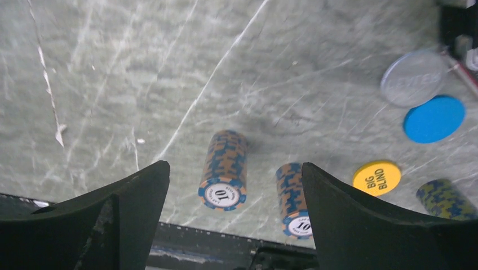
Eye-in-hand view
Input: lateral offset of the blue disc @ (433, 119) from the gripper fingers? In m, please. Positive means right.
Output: 0.181
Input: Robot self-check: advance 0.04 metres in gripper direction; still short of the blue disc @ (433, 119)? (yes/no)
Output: Yes
